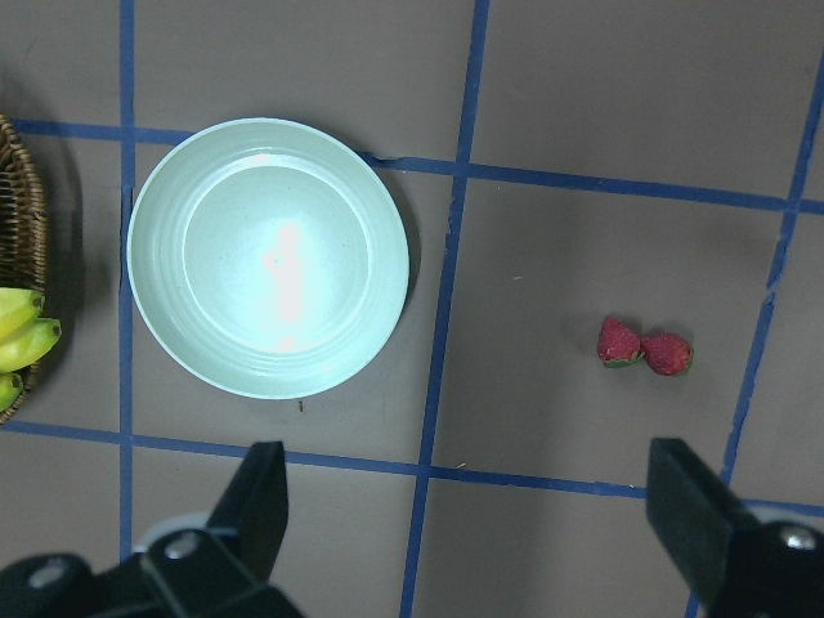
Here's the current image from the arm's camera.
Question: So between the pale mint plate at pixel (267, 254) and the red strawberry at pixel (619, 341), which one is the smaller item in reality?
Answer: the red strawberry

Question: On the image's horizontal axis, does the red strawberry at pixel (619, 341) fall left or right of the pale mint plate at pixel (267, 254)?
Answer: right

